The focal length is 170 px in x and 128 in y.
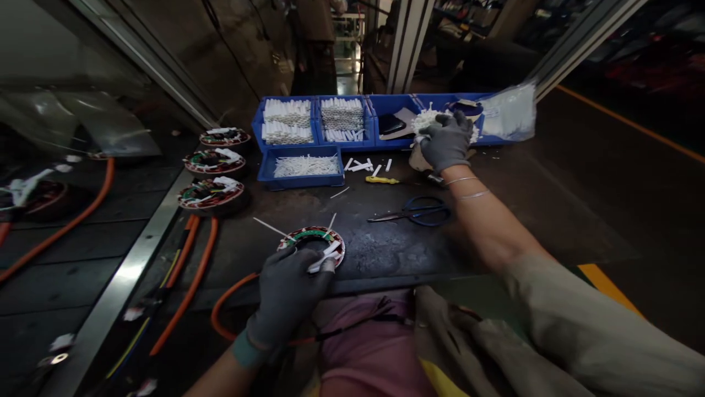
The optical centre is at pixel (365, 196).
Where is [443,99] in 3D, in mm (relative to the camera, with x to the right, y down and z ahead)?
(255, -422, 565)

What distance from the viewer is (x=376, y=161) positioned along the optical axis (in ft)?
1.692

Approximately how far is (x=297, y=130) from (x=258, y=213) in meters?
0.314

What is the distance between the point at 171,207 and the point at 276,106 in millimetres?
433

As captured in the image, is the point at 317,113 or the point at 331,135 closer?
the point at 317,113

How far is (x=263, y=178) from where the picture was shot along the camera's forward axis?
397 millimetres

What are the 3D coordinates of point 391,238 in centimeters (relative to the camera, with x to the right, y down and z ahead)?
(5.7, 11.9, 37.9)

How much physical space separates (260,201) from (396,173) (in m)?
0.367

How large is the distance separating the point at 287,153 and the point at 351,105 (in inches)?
11.17

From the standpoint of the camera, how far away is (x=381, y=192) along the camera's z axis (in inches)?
17.63

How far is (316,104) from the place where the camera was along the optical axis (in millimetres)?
502

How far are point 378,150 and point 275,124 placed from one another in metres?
0.300

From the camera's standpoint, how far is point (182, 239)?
1.185 ft

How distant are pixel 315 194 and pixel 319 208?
0.055m

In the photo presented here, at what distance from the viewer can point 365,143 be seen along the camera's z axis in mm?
492

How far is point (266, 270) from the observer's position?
25.4 cm

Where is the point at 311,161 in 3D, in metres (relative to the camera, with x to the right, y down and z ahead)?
(-0.149, -0.131, 0.475)

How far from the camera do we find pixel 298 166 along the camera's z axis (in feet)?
1.519

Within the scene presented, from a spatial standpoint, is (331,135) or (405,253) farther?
(331,135)

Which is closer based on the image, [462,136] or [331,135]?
[462,136]

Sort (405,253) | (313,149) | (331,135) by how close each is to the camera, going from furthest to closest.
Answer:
(331,135) → (313,149) → (405,253)

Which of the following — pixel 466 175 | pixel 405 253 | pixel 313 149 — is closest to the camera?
pixel 466 175

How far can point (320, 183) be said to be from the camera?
428 mm
